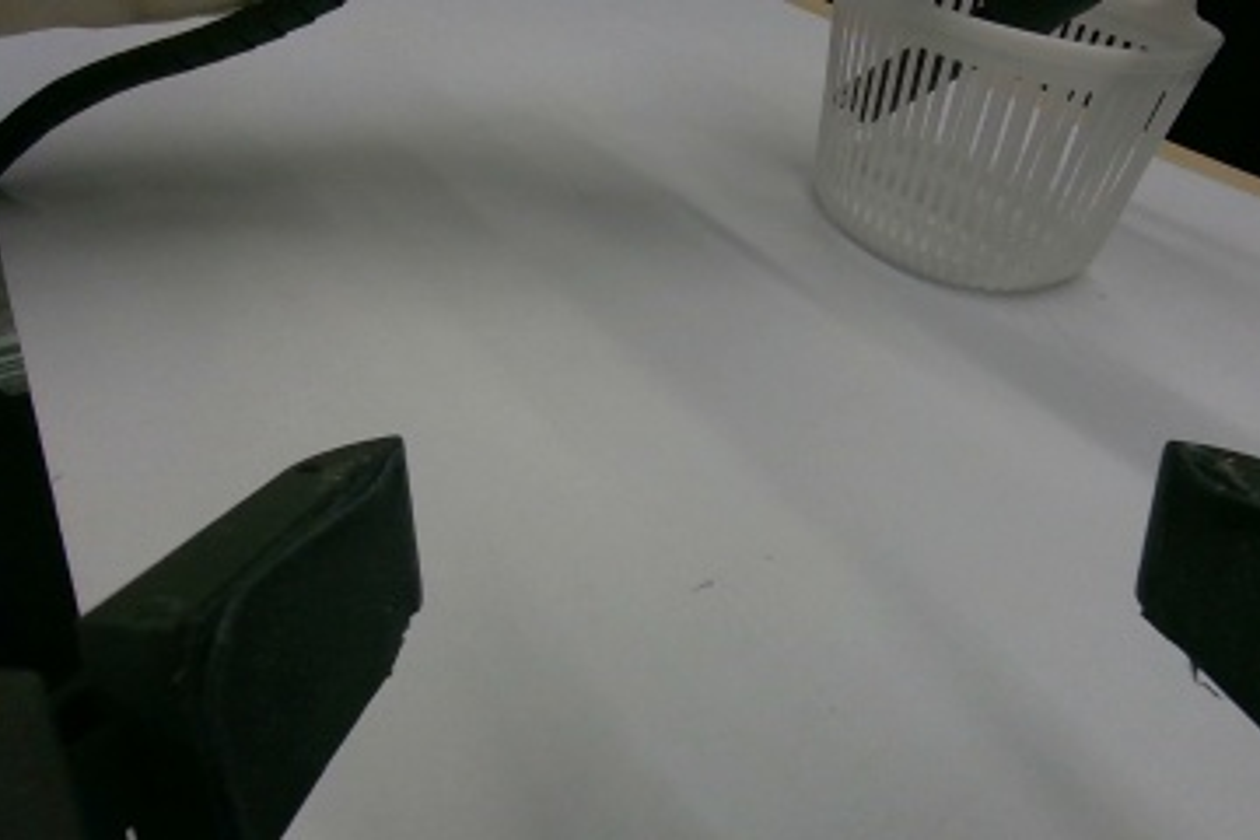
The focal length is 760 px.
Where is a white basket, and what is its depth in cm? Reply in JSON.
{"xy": [995, 124], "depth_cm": 25.6}
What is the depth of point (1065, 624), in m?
0.189
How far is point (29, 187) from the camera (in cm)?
30.8
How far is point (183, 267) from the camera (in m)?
0.274
